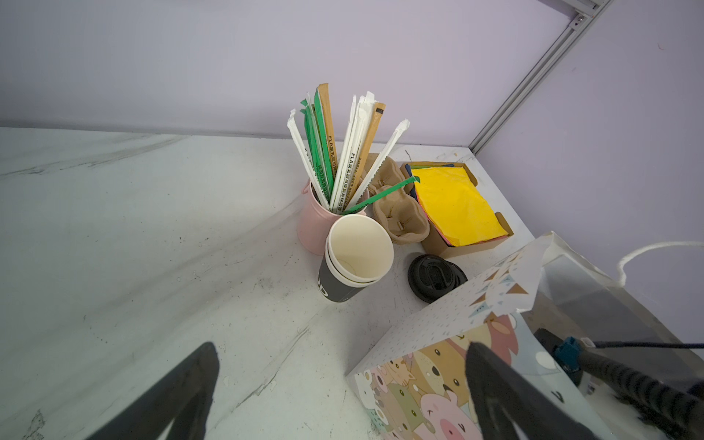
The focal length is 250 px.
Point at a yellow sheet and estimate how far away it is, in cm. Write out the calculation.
Position in the image: (458, 209)
Edge pixels: (428, 168), (480, 241)
Span in pixels = sqrt((480 - 428)^2 + (241 - 168)^2) = 90 px
Physical span ≈ 19.2 cm
Depth = focal length * physical span / span in pixels = 250 * 19.2 / 90 = 53.3 cm
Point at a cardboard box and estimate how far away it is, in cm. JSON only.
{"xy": [433, 243], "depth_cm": 48.7}
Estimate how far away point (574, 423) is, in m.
0.062
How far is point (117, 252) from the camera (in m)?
0.335
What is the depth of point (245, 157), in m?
0.497
